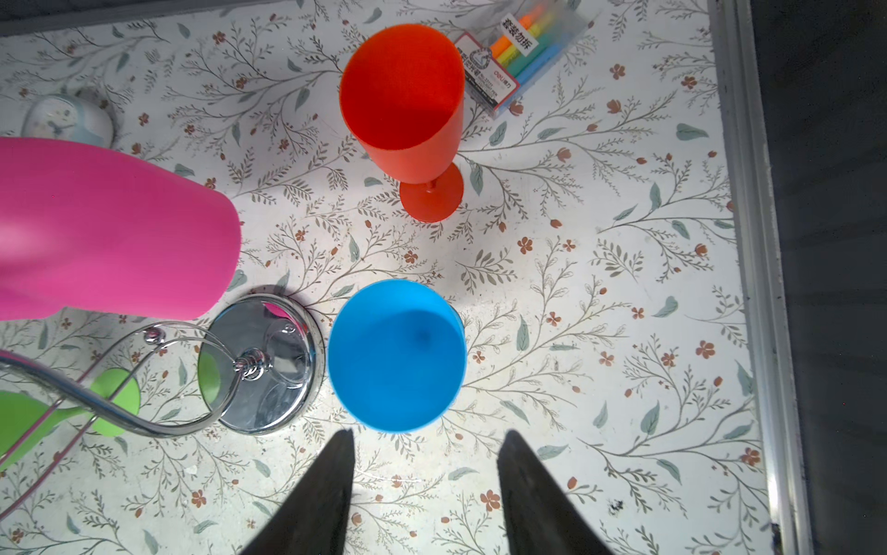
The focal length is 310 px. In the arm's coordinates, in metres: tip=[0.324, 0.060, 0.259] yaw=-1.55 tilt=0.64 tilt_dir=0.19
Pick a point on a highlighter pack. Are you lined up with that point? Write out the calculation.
Highlighter pack: at (509, 52)
Spot straight below the gripper: (444, 385)
Gap right in the image ~ 0.073 m
Gap up in the image ~ 0.319 m
Image right, in the arm's axes = (cos(yaw), sin(yaw)) = (cos(-1.55), sin(-1.55)) = (0.021, -1.000)
Image up, in the arm's axes = (-sin(yaw), cos(yaw)) = (1.000, 0.021)
Move = gap right * image right + gap up * image up = 0.073 * (0.021, -1.000) + 0.319 * (1.000, 0.021) = (0.321, -0.066) m
New position = tip + move = (0.324, 0.060) + (0.321, -0.066) = (0.645, -0.006) m
Length of the move = sqrt(0.321**2 + (-0.066)**2) = 0.328 m
Lined up (within 0.02 m)? 0.328 >= 0.02, so no
